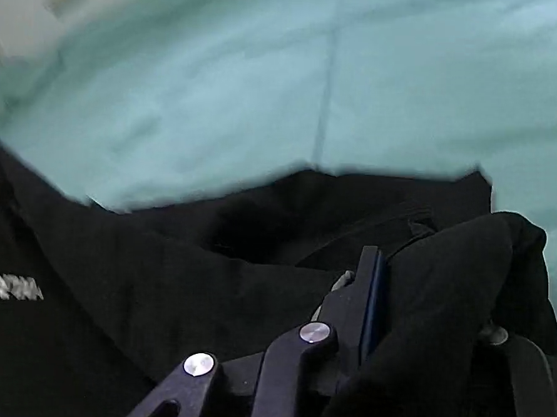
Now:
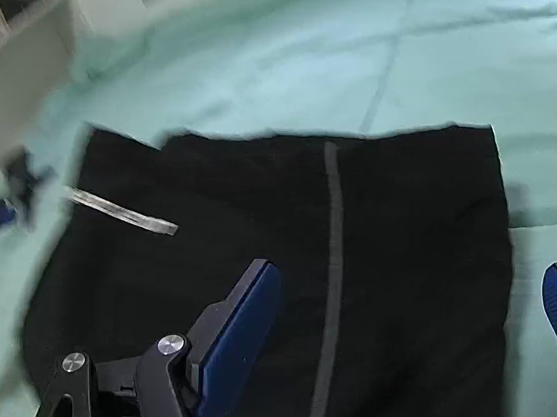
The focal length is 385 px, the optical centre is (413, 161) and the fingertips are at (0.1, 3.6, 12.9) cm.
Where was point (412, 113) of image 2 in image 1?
[370, 115]
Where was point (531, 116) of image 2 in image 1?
[507, 110]
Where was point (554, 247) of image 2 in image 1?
out of view
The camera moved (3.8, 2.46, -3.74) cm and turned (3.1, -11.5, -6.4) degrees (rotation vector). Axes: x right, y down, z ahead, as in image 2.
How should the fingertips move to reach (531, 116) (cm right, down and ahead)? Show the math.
Same point in image 1: (507, 110)
Lens distortion: small
Without the rotation = (507, 110) rotated by (-3.1, 11.5, 6.4) degrees = (598, 144)
Shift in x = 598 - 531 = 67 px
Pixels from centre = 598 - 413 = 185 px
Depth = (focal length × move right - pixels from centre × move ahead) / shift = (385 × 3.8 - 185 × (-3.74)) / 67 = (1463 - (-691.9)) / 67 = 2154.9 / 67 = 32.2 cm
Right of the camera ≈ 10.2 cm
Down from the camera ≈ -3.9 cm
From the fingertips = (right, down, depth) - fingertips = (10.2, -3.9, 32.2) - (0.1, 3.6, 12.9) = (10.1, -7.5, 19.3) cm
Between the fingers? no
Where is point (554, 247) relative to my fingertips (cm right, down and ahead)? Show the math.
Same point in image 1: out of view, so can't triangulate
Depth ≈ 23.5 cm
Right of the camera ≈ 9.2 cm
Down from the camera ≈ 5.6 cm
From the fingertips = (right, down, depth) - fingertips = (9.2, 5.6, 23.5) - (0.1, 3.6, 12.9) = (9.1, 2.0, 10.6) cm
Between the fingers? no
